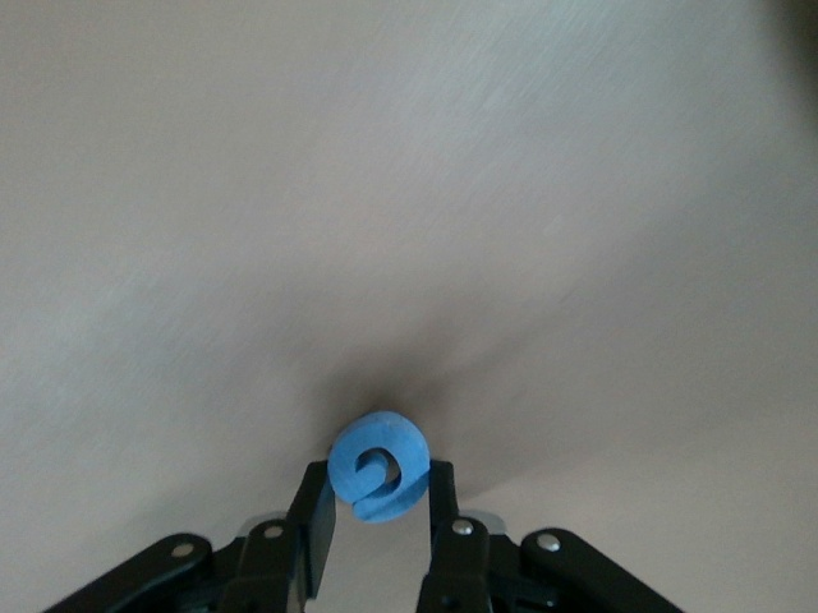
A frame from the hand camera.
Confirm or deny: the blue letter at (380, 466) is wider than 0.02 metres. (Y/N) Y
